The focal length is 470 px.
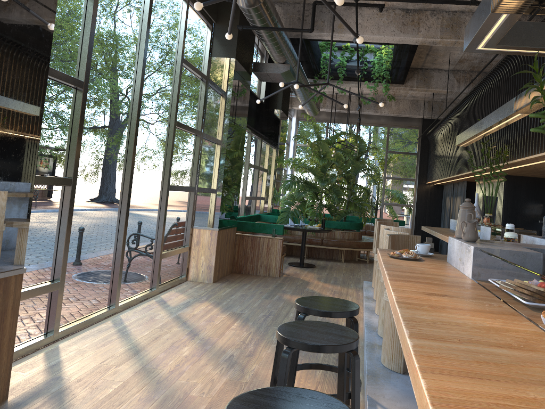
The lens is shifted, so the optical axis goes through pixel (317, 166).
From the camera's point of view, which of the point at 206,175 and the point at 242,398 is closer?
the point at 242,398

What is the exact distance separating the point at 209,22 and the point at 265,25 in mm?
1116

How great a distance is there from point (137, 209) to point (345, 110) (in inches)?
380

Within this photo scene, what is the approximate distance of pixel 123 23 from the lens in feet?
15.2

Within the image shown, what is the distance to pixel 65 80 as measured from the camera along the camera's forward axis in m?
3.71

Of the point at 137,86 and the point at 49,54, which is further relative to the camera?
the point at 137,86

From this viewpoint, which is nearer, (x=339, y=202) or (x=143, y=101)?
(x=143, y=101)

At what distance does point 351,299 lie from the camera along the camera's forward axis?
6.51m

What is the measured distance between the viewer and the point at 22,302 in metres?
3.52

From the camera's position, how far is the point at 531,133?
5.65 metres

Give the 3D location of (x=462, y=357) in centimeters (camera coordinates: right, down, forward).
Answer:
(32, 42, 103)

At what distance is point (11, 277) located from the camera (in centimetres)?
278

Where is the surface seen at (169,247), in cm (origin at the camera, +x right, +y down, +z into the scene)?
(-194, 106, 620)

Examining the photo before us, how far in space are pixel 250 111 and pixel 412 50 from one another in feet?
10.7

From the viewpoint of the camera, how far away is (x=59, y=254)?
388 centimetres

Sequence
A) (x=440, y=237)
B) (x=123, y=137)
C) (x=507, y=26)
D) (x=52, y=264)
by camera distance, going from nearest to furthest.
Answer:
(x=507, y=26)
(x=52, y=264)
(x=123, y=137)
(x=440, y=237)

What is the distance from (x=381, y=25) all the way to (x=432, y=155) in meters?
6.86

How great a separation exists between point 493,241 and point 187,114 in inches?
188

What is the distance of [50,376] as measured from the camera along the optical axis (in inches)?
126

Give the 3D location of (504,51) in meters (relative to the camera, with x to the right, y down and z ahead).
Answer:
(1.10, -0.68, 2.77)

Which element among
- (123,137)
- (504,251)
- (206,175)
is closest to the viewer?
(504,251)

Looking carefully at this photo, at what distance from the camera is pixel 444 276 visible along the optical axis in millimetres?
2219

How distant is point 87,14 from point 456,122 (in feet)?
27.0
